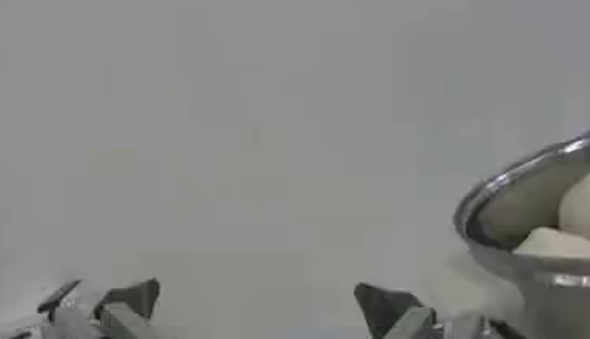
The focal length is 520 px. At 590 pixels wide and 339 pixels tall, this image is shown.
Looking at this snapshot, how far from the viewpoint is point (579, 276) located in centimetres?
29.3

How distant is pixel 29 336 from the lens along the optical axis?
0.63 meters

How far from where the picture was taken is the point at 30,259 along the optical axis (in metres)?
0.75

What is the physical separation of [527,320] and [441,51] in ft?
1.33

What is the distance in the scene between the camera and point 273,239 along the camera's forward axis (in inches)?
28.55

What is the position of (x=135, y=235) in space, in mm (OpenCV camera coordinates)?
(-230, 95, 733)

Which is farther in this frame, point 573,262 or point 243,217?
point 243,217

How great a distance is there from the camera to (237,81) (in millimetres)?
688

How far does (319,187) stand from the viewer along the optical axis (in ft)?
2.32

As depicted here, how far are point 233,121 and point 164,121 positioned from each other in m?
0.10

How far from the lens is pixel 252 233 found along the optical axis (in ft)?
2.38

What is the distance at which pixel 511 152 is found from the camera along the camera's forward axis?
68.4 centimetres

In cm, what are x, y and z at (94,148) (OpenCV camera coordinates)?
(-28.5, -3.0, 71.4)

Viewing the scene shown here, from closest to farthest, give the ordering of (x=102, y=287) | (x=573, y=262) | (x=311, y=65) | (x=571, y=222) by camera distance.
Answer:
(x=573, y=262)
(x=571, y=222)
(x=311, y=65)
(x=102, y=287)

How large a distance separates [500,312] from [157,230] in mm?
504

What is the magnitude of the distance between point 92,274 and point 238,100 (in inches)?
13.30

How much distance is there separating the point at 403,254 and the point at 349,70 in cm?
25.4

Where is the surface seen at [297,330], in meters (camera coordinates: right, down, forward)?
(0.001, 0.227, 0.747)

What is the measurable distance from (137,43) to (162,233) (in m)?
0.27

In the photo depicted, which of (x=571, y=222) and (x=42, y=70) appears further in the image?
(x=42, y=70)

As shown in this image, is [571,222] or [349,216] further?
[349,216]

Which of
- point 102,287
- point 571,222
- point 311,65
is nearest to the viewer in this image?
point 571,222

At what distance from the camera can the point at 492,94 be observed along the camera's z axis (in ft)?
2.20
